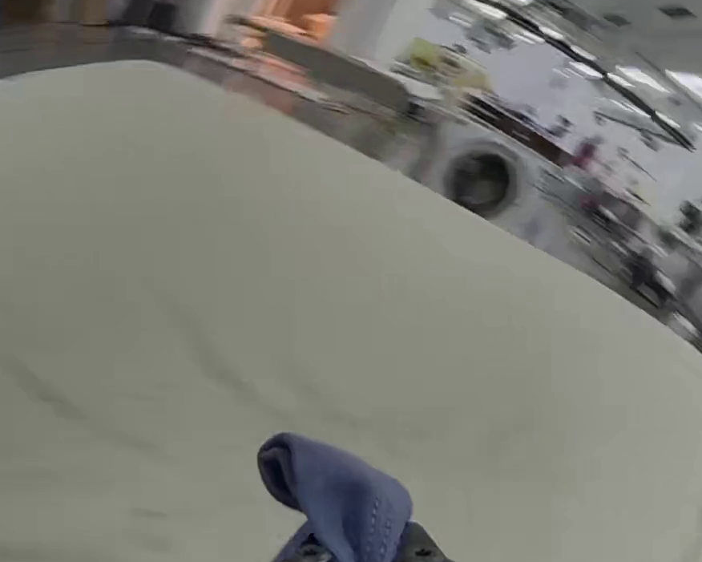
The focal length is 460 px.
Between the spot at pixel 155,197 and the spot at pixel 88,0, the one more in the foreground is the spot at pixel 155,197.
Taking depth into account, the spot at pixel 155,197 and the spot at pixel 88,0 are 540.4 cm apart.
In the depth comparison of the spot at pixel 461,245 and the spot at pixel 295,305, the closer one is the spot at pixel 295,305.
